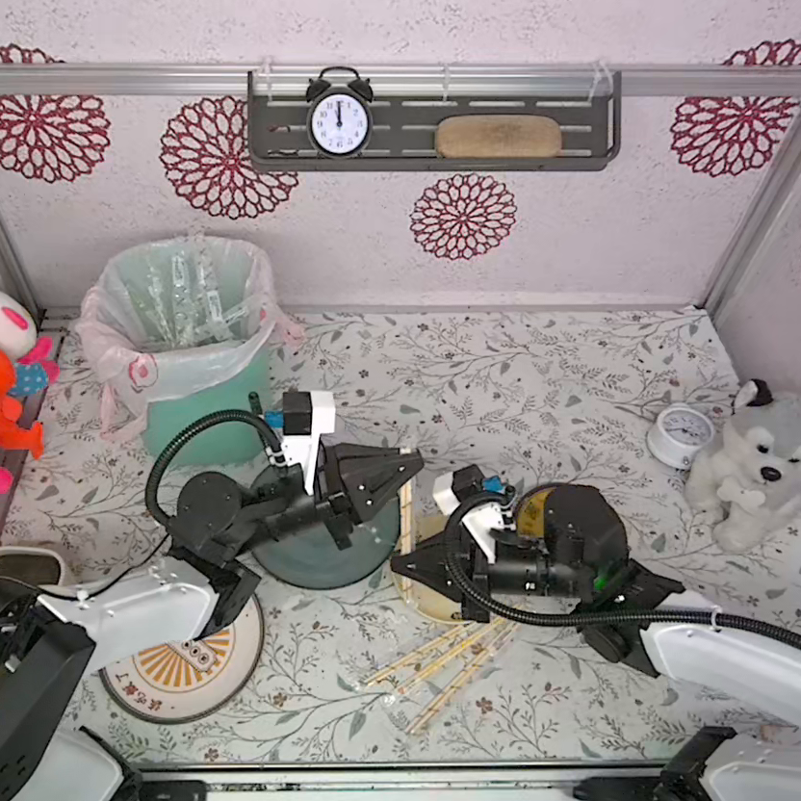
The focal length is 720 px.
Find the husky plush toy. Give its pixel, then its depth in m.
(755, 477), 0.856 m
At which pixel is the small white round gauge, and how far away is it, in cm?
(679, 432), 103.1 cm
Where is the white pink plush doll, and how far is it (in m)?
(35, 359), 1.044 m
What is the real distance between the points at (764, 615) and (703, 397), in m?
0.350
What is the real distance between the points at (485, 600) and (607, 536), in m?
0.129
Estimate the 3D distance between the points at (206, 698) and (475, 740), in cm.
31.0
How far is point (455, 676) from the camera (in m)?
0.852
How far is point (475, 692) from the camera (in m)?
0.844
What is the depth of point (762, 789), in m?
0.585
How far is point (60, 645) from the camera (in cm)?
45.7
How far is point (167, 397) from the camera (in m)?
0.842
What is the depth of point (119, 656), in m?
0.546
